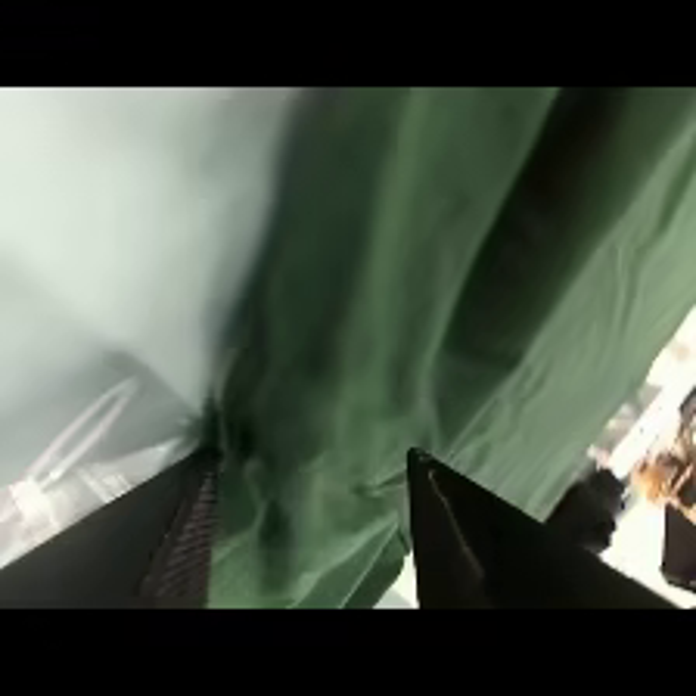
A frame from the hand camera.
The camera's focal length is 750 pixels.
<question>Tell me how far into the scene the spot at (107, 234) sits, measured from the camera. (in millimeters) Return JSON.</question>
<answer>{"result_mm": 119}</answer>
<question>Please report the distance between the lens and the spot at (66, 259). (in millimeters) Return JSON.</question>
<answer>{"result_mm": 117}</answer>
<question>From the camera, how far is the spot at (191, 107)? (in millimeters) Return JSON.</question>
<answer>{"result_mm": 116}</answer>
